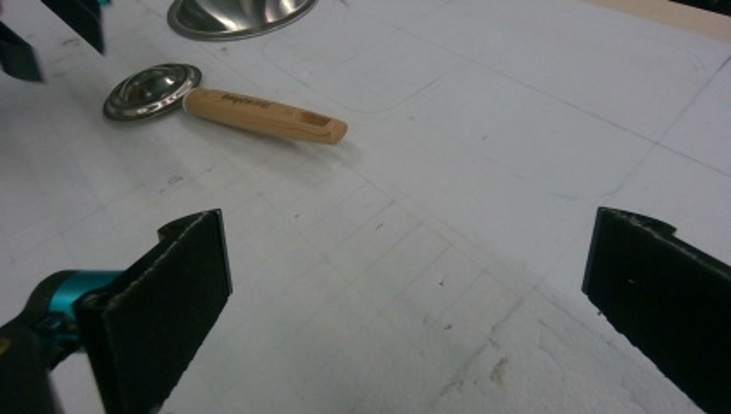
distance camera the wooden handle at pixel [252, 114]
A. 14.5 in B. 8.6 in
B
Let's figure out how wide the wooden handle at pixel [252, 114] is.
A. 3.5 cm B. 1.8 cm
B
